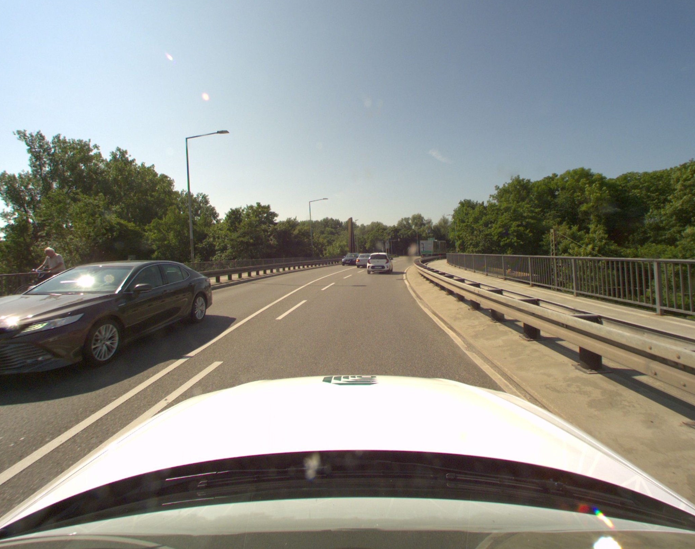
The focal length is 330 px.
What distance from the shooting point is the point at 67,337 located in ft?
15.6

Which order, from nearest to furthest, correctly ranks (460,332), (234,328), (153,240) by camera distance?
(460,332), (234,328), (153,240)

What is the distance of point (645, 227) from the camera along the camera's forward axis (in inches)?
2325

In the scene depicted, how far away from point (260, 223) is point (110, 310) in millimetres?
41882

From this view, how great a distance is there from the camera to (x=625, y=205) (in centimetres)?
6917

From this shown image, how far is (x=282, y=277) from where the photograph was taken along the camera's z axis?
21.6m

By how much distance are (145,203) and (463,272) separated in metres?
67.9

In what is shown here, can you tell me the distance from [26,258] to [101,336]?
43313 mm

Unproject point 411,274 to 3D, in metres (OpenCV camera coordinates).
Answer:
(4.11, -0.05, 21.24)

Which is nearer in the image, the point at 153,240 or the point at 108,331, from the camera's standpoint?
the point at 108,331

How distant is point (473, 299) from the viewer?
6.83 metres

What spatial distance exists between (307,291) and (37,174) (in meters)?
72.4

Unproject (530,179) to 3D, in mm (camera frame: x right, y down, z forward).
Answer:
(37474, -19196, 66160)

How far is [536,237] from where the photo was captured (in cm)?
5595

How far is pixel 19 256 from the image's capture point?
34.5 meters

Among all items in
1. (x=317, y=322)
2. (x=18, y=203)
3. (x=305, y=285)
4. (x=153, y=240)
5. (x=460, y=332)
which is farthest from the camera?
(x=18, y=203)

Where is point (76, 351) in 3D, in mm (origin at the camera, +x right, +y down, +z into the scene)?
(-3788, 1060, 4648)

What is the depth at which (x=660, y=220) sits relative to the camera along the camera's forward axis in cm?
5609

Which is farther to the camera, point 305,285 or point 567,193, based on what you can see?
point 567,193

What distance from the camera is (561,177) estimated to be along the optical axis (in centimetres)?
6573

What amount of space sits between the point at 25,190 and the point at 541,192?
3807 inches

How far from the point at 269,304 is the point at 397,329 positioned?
4860 millimetres

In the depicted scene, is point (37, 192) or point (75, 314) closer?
point (75, 314)
